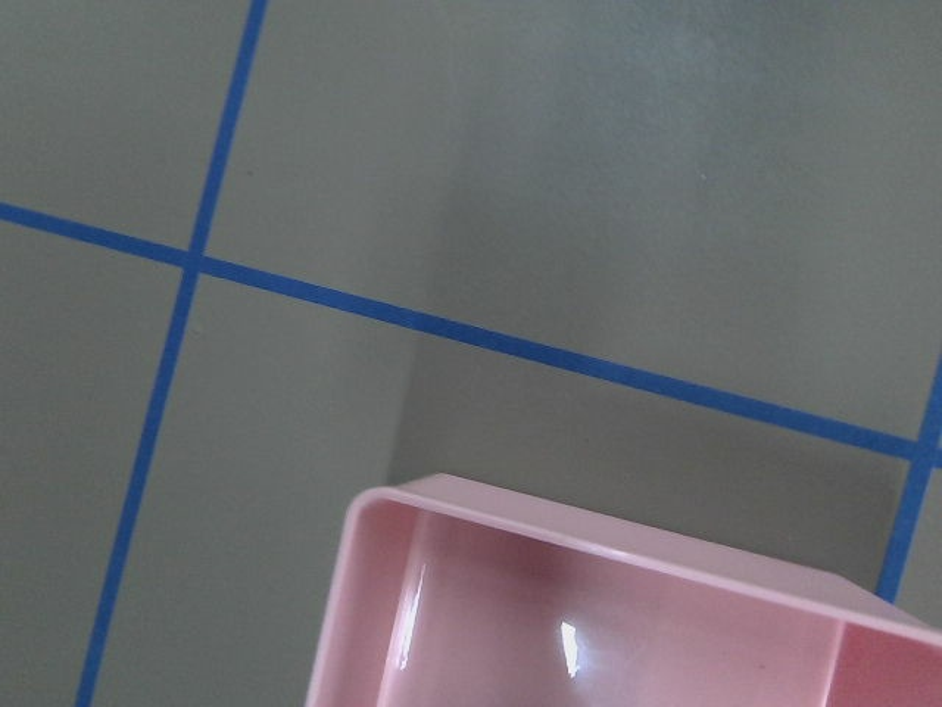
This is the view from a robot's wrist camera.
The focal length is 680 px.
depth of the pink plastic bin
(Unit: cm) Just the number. 37
